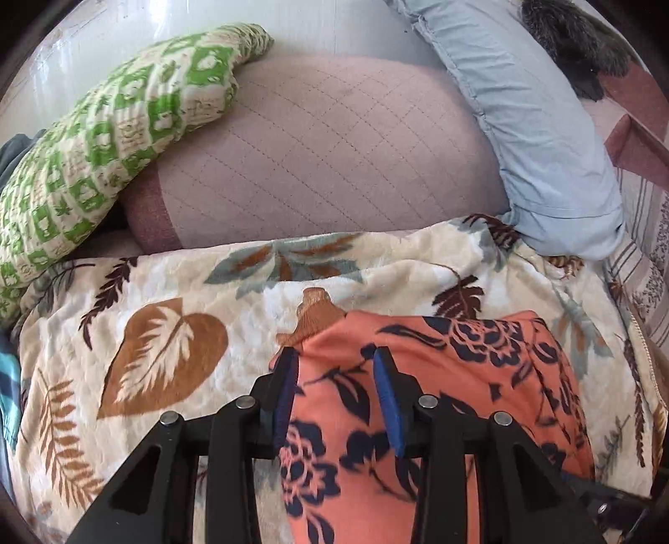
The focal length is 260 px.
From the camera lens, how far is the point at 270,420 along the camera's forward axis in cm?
7.1

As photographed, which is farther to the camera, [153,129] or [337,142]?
[337,142]

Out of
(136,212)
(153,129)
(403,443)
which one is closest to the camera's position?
(403,443)

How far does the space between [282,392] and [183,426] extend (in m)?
0.038

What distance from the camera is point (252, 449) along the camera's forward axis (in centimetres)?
6.3

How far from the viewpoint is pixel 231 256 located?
0.787 ft

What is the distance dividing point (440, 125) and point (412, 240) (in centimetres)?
16.0

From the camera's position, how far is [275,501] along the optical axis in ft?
0.436

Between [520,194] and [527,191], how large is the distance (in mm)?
14

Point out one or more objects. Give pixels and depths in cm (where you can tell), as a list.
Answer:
- pale blue pillow (523,105)
- green-and-cream patterned pillow (105,147)
- pinkish quilted mattress cover (314,147): 25.1 cm

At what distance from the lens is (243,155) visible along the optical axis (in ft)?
0.784

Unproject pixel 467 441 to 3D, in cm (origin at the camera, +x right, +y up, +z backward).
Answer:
(4.2, -4.8, -6.1)

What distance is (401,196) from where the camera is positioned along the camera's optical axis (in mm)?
297

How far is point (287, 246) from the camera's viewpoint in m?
0.246

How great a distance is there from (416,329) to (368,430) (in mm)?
73

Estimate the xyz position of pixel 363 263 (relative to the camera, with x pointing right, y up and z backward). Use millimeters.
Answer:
(29, 24, -243)

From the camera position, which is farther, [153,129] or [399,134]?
[399,134]

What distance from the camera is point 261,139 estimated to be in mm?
235
